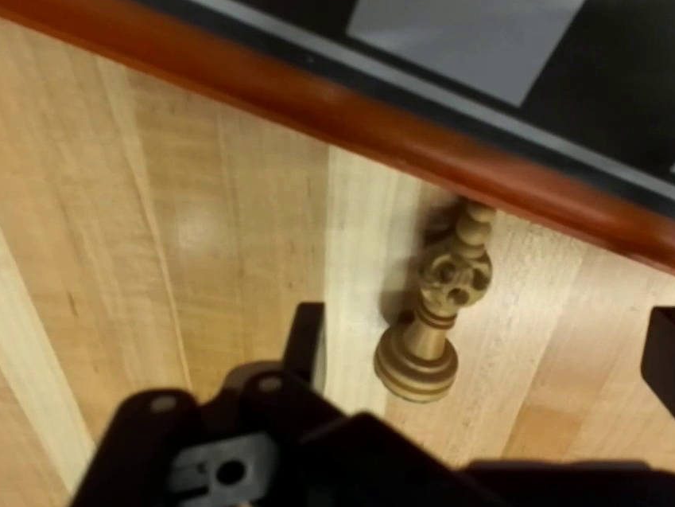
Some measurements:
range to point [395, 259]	18.2 cm.
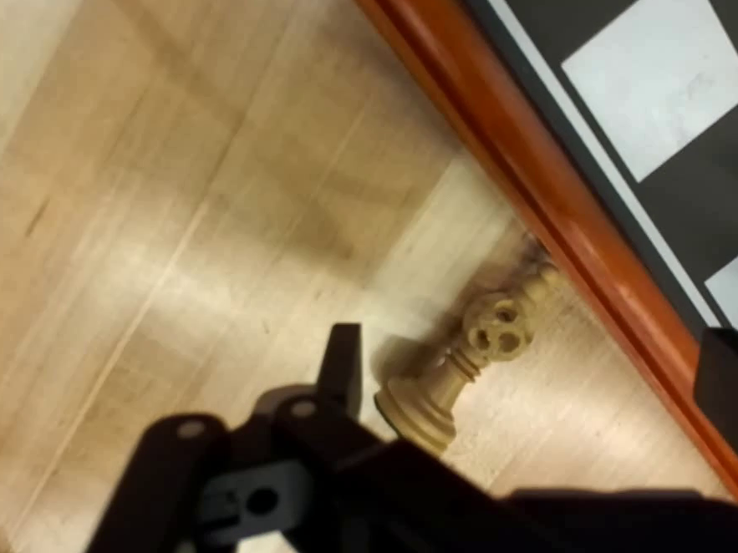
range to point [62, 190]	18.1 cm.
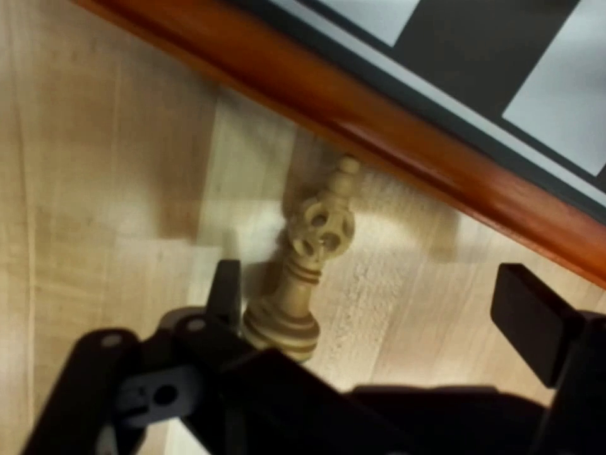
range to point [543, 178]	14.4 cm.
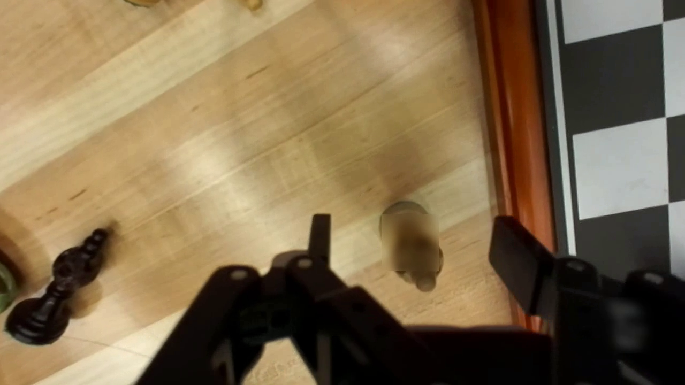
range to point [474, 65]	19.1 cm.
